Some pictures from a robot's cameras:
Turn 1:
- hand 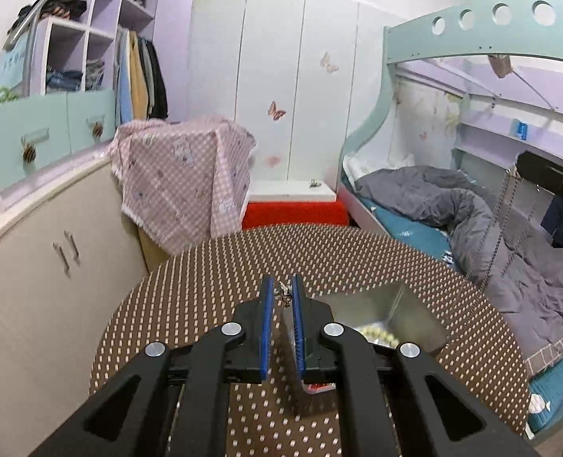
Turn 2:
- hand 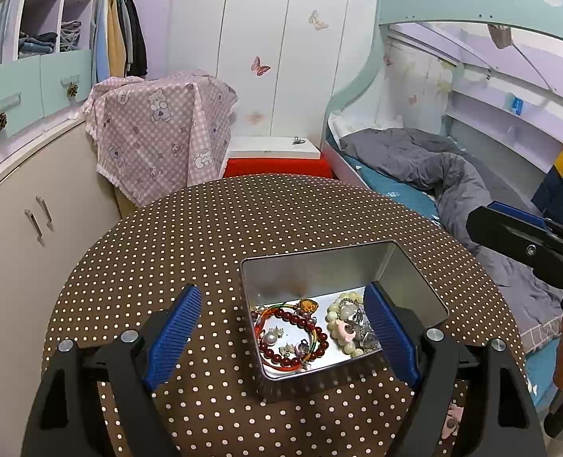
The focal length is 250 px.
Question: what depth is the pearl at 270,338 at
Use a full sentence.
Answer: The depth at the pearl at 270,338 is 192 mm.

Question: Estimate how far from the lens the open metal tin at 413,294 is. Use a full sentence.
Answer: The distance between the camera and the open metal tin at 413,294 comes out to 185 mm.

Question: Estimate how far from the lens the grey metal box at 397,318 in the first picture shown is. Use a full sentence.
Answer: The camera sees the grey metal box at 397,318 in the first picture shown at a depth of 252 mm.

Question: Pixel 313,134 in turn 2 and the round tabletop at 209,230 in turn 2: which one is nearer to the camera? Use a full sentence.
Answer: Of pixel 313,134 in turn 2 and the round tabletop at 209,230 in turn 2, the one in front from the camera's view is the round tabletop at 209,230 in turn 2.

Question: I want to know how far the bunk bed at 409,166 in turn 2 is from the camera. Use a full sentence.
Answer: Along the camera's viewing axis, the bunk bed at 409,166 in turn 2 is 1109 mm out.

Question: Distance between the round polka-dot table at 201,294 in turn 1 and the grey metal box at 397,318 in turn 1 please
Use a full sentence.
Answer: A straight line from the round polka-dot table at 201,294 in turn 1 to the grey metal box at 397,318 in turn 1 would be 249 mm long.

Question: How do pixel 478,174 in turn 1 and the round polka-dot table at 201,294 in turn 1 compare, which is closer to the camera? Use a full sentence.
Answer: Looking at pixel 478,174 in turn 1 and the round polka-dot table at 201,294 in turn 1, the camera sits closer to the round polka-dot table at 201,294 in turn 1.

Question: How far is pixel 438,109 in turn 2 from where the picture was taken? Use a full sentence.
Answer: The estimated depth of pixel 438,109 in turn 2 from the camera is 1599 mm.

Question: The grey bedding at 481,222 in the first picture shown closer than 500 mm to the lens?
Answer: no

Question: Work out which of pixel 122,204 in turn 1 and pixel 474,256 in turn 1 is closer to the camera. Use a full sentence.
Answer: Between pixel 122,204 in turn 1 and pixel 474,256 in turn 1, the lens is nearest to pixel 474,256 in turn 1.

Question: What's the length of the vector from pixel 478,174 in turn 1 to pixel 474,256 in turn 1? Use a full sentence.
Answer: Between pixel 478,174 in turn 1 and pixel 474,256 in turn 1, the distance is 1372 mm.

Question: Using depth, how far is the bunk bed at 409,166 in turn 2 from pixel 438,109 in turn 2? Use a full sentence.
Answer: The vector from the bunk bed at 409,166 in turn 2 to pixel 438,109 in turn 2 has a length of 1080 mm.

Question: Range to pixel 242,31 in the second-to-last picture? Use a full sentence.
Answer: From the lens, pixel 242,31 in the second-to-last picture is about 1208 mm away.

